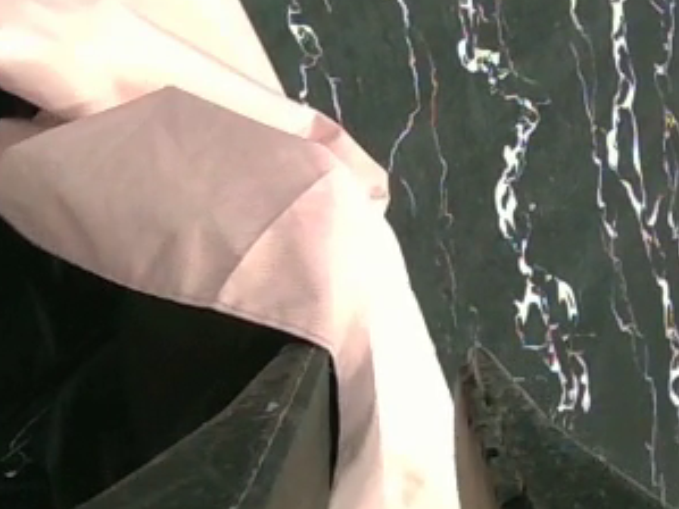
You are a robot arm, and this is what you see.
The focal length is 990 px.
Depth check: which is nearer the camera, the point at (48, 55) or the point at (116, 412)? the point at (48, 55)
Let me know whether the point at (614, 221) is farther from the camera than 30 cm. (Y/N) Y
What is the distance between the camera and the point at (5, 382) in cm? ~24.9 cm
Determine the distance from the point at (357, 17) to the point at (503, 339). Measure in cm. ~17.0 cm
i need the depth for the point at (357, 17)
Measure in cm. ~37.1 cm
